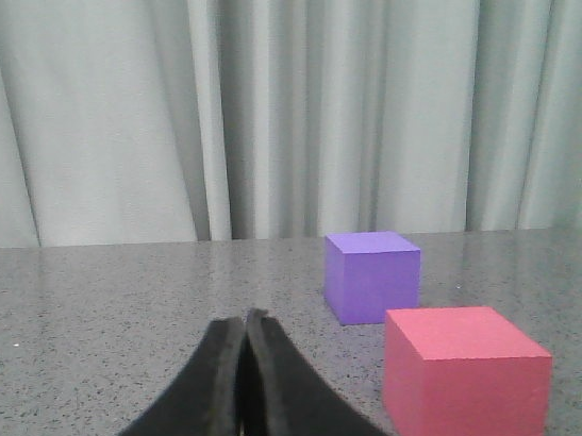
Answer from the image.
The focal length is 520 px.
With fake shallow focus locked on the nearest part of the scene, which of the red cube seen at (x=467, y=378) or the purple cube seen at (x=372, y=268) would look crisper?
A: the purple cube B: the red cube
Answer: B
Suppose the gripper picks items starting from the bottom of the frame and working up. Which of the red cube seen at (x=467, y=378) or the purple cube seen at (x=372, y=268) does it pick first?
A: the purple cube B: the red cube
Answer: B
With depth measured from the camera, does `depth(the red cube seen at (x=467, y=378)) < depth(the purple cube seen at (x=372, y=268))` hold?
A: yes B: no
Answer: A
